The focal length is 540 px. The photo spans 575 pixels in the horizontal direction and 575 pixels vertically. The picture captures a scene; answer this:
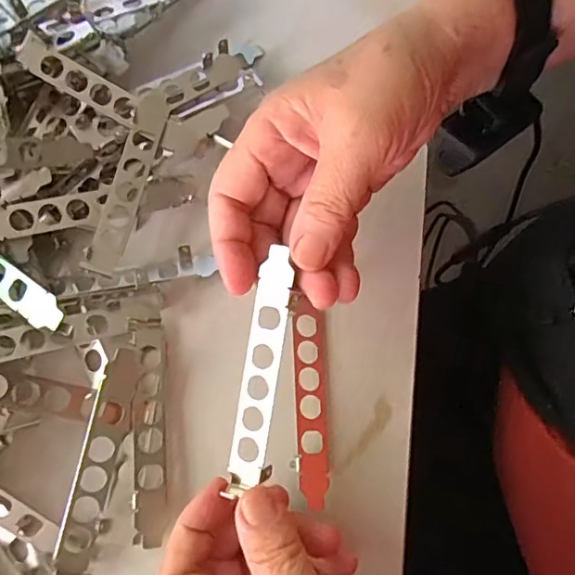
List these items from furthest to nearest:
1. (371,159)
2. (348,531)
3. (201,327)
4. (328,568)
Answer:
(201,327), (348,531), (328,568), (371,159)

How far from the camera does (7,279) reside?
0.29m

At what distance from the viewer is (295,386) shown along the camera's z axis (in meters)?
0.31

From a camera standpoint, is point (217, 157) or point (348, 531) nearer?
point (348, 531)

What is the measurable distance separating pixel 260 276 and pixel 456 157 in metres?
0.15

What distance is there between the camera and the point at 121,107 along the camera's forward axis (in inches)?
13.17

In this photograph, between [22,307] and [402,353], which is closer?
[22,307]

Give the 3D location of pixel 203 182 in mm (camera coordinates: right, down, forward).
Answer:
(-53, -66, 340)

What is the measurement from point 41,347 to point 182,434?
0.09 m

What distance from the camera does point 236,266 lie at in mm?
260

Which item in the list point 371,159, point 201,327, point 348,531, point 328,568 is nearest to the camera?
point 371,159

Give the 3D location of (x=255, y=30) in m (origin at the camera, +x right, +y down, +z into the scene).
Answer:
(-0.022, -0.178, 0.373)

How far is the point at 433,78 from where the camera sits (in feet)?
0.79

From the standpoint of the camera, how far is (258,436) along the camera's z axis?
0.26 m

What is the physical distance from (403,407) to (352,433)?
0.108 ft

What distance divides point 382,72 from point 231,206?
0.09 meters

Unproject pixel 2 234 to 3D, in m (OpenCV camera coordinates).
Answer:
(-0.162, -0.030, 0.305)

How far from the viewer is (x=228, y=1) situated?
381mm

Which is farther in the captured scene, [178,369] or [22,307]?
[178,369]

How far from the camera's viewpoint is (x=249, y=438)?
0.27 meters

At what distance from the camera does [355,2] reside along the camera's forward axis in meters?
0.37

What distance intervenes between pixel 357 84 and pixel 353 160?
0.03 m

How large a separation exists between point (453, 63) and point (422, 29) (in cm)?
2.1
